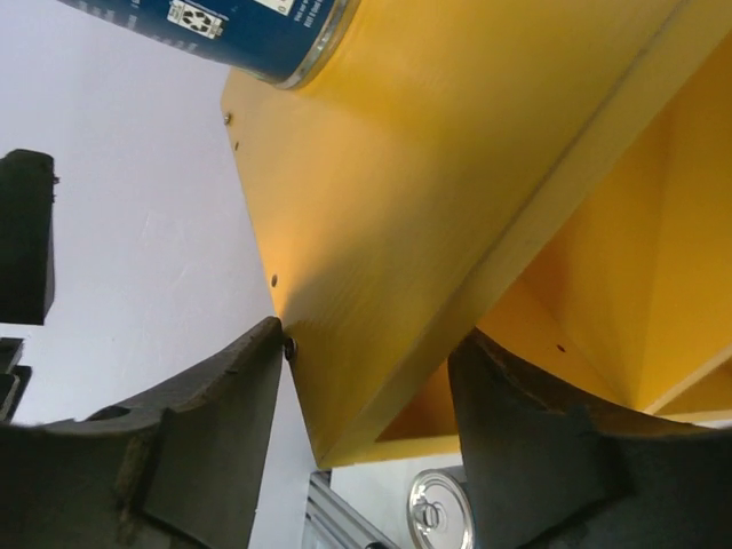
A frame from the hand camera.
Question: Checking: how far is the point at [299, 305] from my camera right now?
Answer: 142 mm.

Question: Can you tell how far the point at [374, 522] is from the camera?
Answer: 647 mm.

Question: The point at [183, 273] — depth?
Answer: 684 mm.

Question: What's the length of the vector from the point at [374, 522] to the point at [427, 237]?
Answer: 662 mm.

